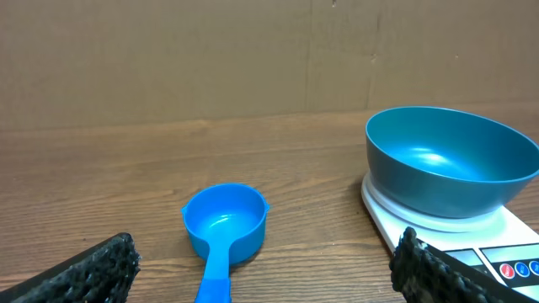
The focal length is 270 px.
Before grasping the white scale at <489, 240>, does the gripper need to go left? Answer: nope
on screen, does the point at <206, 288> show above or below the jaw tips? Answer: below
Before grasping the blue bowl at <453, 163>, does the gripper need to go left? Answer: nope
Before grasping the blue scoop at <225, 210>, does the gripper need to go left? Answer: yep
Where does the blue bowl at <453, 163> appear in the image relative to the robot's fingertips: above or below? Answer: above
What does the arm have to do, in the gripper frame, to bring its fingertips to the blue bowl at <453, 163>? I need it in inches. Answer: 9.5 to the right, 3.9 down, 9.5 forward
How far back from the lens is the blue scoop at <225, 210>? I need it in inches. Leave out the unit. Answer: 13.0
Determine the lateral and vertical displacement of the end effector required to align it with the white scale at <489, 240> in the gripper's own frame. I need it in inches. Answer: 8.9 to the right, 5.2 down
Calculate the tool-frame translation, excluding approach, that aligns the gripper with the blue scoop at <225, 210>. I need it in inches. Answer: 2.1 to the left, 5.4 down
